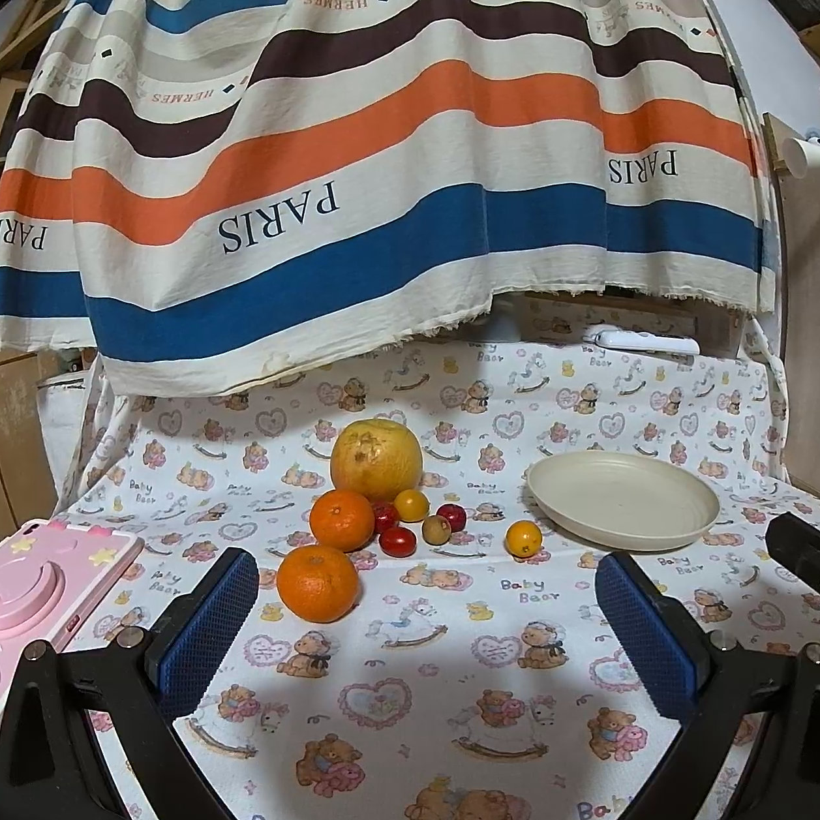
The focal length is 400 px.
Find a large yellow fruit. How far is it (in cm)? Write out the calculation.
Location: (377, 457)
Opposite edges: (331, 460), (422, 460)
Span in the image = 422 - 331 = 91 px
Physical span ≈ 8.4 cm
Depth = focal length · physical span / span in the image = 400 · 8.4 / 91 = 36.9 cm
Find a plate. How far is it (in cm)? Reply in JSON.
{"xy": [623, 501], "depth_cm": 35.7}
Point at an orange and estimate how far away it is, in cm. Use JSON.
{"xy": [319, 584], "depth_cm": 20.8}
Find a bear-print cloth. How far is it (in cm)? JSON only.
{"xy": [478, 696], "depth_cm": 17.0}
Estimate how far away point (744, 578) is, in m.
0.23
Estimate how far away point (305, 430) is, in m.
0.43
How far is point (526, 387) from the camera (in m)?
0.43
